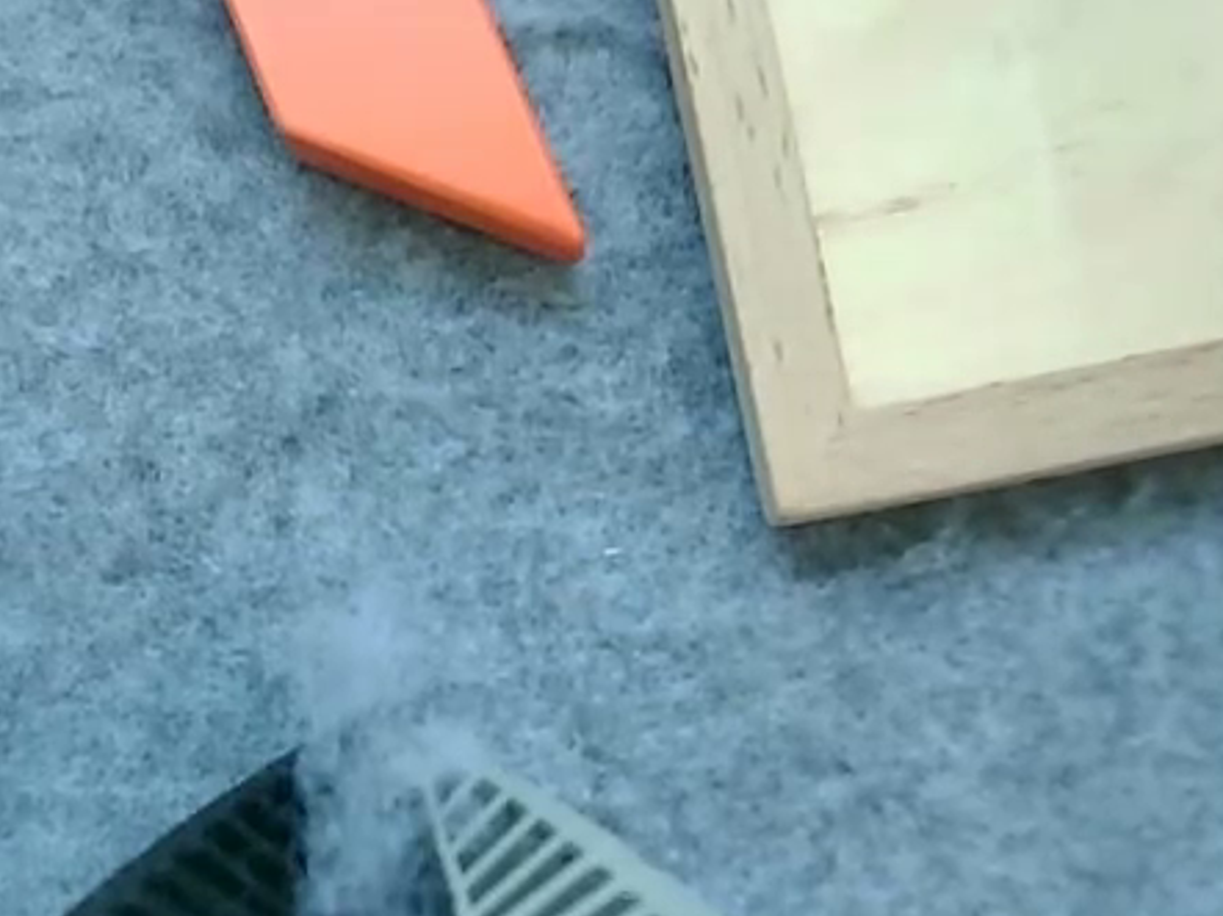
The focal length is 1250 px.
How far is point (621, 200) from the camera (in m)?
0.134
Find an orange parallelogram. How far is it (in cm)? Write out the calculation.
Location: (380, 51)
Edge pixels: (271, 117), (496, 23)
Span in the image = √((496 − 271)² + (117 − 23)²) = 244 px
Real span ≈ 2.5 cm
Distance from the camera = focal length × real span / span in the image = 1250 × 2.5 / 244 = 12.8 cm
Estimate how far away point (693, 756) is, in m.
0.127
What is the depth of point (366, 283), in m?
0.136
